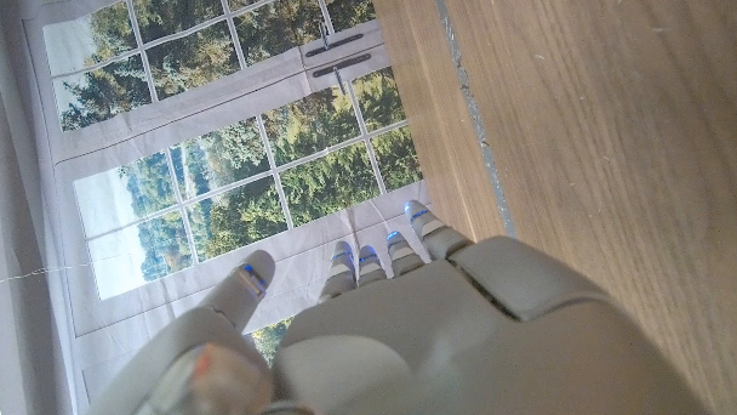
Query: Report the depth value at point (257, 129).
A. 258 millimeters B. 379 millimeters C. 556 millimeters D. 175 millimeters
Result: C.
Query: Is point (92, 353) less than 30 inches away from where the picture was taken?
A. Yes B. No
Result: A.
